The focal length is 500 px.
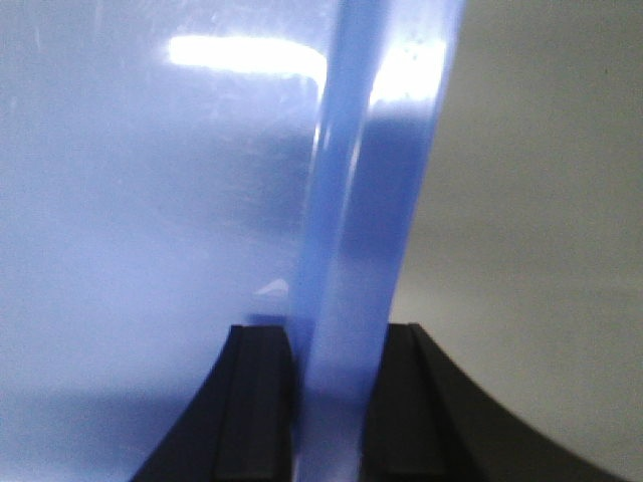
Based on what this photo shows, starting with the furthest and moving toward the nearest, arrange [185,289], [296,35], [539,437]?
[185,289] > [296,35] > [539,437]

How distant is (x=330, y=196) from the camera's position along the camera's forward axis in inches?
4.25

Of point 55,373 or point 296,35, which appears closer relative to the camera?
point 296,35

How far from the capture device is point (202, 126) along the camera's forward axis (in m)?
0.12

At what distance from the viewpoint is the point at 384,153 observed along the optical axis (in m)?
0.08

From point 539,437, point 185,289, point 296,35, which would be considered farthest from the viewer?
point 185,289

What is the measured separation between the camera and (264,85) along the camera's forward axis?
117 mm

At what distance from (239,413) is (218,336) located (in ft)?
0.20

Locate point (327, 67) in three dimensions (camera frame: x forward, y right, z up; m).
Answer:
(0.114, 0.002, 0.036)

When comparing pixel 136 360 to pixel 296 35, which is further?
pixel 136 360

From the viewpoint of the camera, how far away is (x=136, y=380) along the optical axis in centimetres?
14.1

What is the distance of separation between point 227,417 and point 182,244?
62 millimetres

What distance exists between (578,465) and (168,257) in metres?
0.10

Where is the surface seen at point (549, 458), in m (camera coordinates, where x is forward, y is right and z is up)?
(0.064, 0.029, -0.030)

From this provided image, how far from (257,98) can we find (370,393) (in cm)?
7.1

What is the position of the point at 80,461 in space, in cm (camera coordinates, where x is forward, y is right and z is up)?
(14.4, -6.9, -6.8)

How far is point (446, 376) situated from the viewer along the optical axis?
8.6 centimetres

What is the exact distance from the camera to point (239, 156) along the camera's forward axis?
0.407 ft

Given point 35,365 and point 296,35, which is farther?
point 35,365

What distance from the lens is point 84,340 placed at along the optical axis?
0.14 meters

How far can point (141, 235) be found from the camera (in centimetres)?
12.9

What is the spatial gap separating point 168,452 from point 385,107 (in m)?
0.06

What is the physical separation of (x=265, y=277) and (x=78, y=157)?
0.06m
